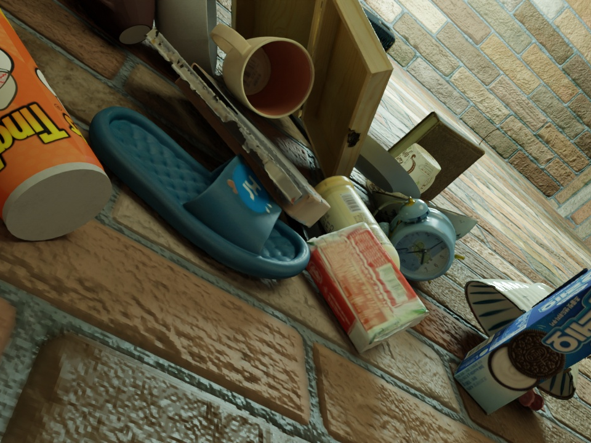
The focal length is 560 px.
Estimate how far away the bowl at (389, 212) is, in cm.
79.6
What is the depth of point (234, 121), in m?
0.541
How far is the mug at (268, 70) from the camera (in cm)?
62.6
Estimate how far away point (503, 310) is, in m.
0.661
